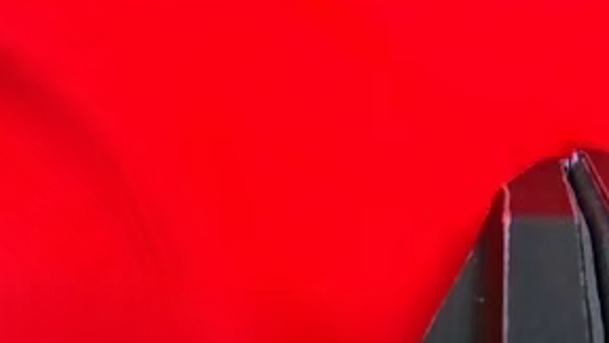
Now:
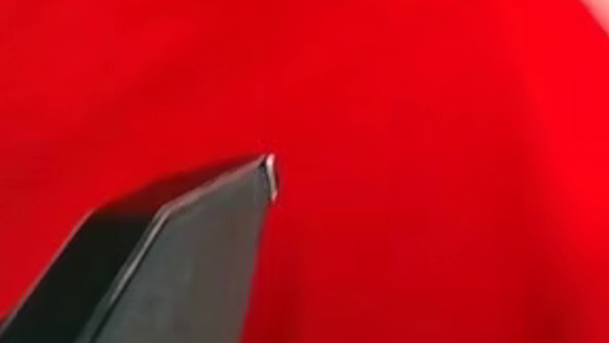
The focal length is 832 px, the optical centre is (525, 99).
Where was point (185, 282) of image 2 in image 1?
on the gripper
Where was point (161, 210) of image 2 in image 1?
on the gripper
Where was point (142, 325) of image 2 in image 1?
on the gripper
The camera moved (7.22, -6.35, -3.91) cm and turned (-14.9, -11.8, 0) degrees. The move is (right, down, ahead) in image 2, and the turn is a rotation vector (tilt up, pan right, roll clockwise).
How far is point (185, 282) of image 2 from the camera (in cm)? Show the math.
In image 1: it moves with the camera, so can't triangulate
Depth by eye ≈ 7.5 cm
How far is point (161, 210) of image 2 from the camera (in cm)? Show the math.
In image 1: it moves with the camera, so can't triangulate
Depth by eye ≈ 7.3 cm
